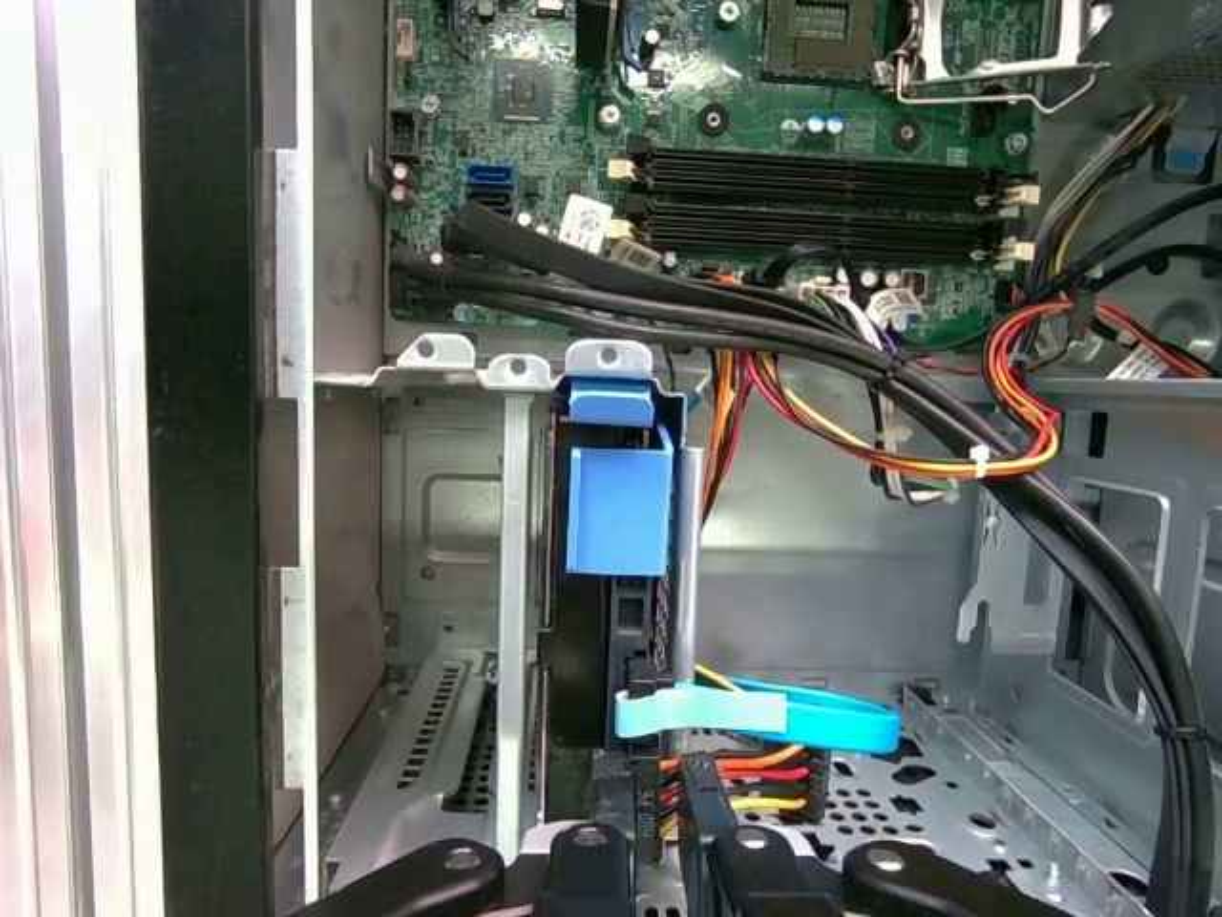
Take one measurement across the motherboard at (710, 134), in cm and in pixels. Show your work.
Actual span ≈ 23.3 cm
Edge pixels: (388, 77), (1010, 188)
Span in the image = sqrt((1010 - 388)^2 + (188 - 77)^2) = 632 px
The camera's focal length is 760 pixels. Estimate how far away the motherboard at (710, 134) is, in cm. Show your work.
Depth = focal length * actual span / span in the image = 760 * 23.3 / 632 = 28.0 cm
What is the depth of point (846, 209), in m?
0.287
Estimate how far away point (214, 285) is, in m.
0.129
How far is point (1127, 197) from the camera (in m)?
0.301
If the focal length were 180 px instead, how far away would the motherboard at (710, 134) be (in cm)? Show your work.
Depth = focal length * actual span / span in the image = 180 * 23.3 / 632 = 6.6 cm
